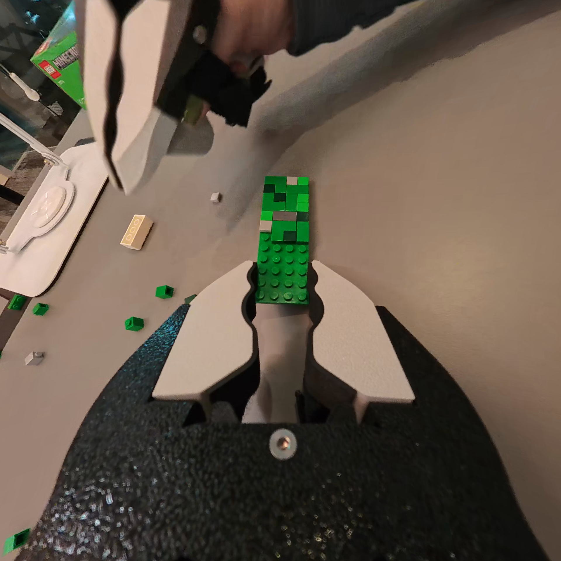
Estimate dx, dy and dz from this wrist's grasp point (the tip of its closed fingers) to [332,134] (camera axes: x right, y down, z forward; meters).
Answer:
(0.041, -0.106, 0.041)

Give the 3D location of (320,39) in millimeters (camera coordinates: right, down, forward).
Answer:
(26, -160, 156)

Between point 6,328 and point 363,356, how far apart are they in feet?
1.26

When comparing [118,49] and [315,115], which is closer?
[118,49]

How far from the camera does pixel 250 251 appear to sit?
17.6 centimetres

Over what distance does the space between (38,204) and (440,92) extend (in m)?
0.46

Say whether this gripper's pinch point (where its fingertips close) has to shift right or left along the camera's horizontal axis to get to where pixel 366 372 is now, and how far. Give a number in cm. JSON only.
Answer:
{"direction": "right", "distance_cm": 2.5}

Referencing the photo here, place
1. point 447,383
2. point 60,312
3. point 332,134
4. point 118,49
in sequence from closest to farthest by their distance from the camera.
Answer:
point 447,383 < point 118,49 < point 332,134 < point 60,312

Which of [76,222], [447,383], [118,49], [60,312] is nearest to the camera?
[447,383]

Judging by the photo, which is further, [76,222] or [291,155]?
[76,222]

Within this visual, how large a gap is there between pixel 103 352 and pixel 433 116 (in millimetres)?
305

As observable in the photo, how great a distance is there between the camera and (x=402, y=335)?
0.08 meters

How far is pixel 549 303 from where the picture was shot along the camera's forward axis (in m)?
0.10

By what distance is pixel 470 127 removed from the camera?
0.14 meters

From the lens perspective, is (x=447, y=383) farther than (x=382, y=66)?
No

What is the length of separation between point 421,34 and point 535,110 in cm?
11.4

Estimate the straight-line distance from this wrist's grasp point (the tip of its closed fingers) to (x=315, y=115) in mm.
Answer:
145

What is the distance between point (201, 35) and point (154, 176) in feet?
0.60

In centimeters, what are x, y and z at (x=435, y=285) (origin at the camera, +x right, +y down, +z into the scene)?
(8.1, 0.3, 12.4)

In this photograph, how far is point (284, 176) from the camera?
18.9 centimetres

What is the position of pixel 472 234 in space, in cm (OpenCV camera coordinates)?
(10.2, -2.5, 12.5)

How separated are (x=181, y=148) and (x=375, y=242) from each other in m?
0.14

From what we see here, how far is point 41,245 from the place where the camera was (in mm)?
291

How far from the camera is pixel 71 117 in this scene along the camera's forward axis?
2223 millimetres

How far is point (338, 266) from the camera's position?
147 mm

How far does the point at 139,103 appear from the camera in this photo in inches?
4.65

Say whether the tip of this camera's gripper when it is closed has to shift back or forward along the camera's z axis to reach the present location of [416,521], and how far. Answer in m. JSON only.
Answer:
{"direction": "back", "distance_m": 0.104}
